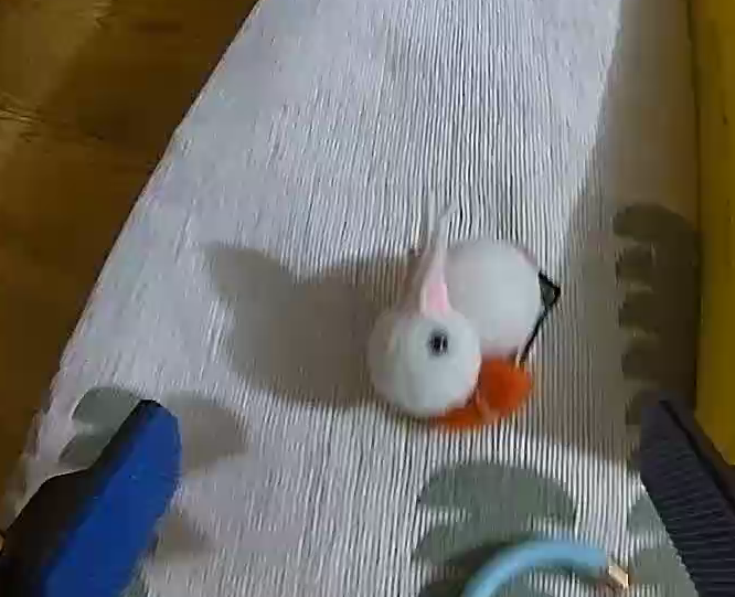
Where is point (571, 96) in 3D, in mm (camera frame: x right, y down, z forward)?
(79, -77, 247)

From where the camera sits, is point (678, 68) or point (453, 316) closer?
point (453, 316)

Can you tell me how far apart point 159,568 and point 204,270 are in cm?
10.2

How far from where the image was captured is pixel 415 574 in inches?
7.11

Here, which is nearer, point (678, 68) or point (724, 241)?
point (724, 241)

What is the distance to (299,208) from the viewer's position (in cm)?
23.6

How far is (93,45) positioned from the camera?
32.65 inches

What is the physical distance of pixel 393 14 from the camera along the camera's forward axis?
277mm

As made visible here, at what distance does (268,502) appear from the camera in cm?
19.3

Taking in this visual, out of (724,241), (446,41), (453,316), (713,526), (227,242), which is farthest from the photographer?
(446,41)

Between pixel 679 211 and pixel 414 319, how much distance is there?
12.1 centimetres

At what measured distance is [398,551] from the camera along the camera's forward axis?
0.604 feet

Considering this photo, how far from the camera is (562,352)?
206mm

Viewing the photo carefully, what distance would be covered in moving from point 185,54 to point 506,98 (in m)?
0.694

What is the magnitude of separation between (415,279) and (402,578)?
0.084 meters

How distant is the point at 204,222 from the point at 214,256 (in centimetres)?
1.6

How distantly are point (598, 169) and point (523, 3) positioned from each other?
9.3cm

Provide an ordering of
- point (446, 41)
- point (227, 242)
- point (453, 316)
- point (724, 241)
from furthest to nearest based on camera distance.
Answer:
1. point (446, 41)
2. point (227, 242)
3. point (724, 241)
4. point (453, 316)

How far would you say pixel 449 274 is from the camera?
0.181 m

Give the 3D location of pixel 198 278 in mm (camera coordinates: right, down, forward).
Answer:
(-59, -6, 232)

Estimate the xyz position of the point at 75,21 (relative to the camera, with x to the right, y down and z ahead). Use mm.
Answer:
(-419, -380, 846)

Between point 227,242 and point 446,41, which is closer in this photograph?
point 227,242

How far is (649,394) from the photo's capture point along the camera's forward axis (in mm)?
200
